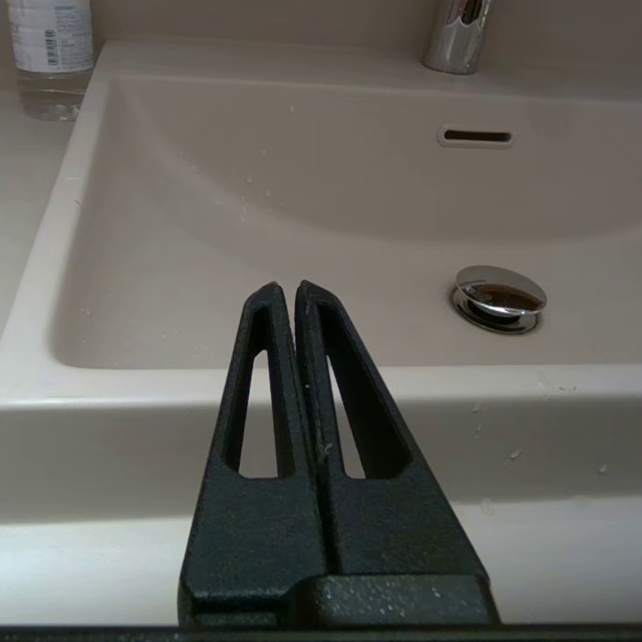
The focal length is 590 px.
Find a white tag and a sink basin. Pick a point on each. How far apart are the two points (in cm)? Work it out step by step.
White tag: at (53, 38), depth ≈ 46.4 cm
Sink basin: at (270, 163), depth ≈ 47.7 cm
Difference across the image ≈ 19.9 cm
Depth difference = 47.7 − 46.4 = 1.3 cm
Straight-line distance = √(difference across the image² + depth difference²) = √(19.9² + 1.3²) = 19.9 cm
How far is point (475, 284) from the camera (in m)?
0.450
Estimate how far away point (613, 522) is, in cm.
22.0
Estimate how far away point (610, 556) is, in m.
0.209
